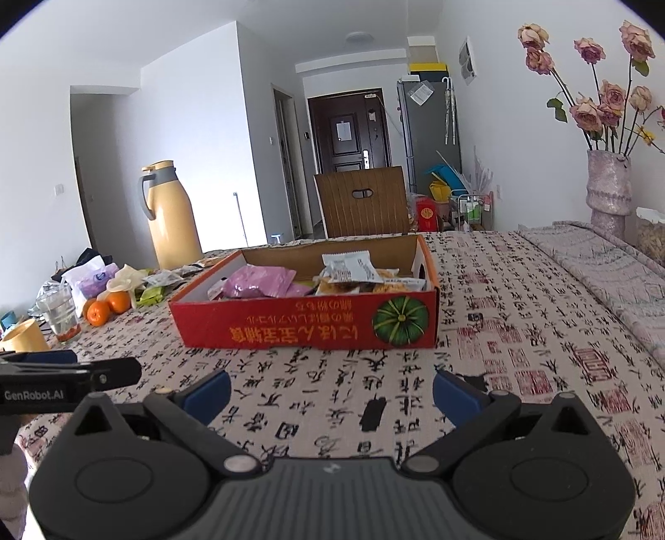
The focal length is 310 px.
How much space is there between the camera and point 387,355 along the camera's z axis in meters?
0.315

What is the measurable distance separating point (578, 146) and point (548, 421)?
1156 mm

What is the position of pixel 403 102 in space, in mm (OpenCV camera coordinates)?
(699, -1701, 2747)

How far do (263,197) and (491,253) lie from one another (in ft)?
8.864

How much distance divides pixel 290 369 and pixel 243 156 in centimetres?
286.3

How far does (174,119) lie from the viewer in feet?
8.934

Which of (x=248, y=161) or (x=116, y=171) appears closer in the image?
(x=248, y=161)

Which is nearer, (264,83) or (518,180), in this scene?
(518,180)

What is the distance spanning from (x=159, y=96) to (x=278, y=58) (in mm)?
1644

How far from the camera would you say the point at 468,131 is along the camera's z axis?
229.7 centimetres

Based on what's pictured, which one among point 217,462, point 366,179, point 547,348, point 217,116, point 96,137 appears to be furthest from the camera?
point 96,137

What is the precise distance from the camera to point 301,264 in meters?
0.548

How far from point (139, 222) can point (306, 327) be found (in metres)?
3.763

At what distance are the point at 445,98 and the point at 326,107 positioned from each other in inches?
93.29

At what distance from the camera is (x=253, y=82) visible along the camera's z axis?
2757 millimetres

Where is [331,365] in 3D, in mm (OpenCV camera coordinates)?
(-1, 99, 310)

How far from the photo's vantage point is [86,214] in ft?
10.802

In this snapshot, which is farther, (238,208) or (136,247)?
(136,247)

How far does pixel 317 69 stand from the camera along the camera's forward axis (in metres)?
4.063

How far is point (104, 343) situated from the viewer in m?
0.421

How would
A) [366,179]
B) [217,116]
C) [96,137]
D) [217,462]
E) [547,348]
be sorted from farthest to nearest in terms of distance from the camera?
[96,137] > [217,116] > [366,179] > [547,348] > [217,462]

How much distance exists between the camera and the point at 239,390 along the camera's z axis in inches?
11.30

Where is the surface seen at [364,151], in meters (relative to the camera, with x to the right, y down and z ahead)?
(0.503, -1.882, 4.642)
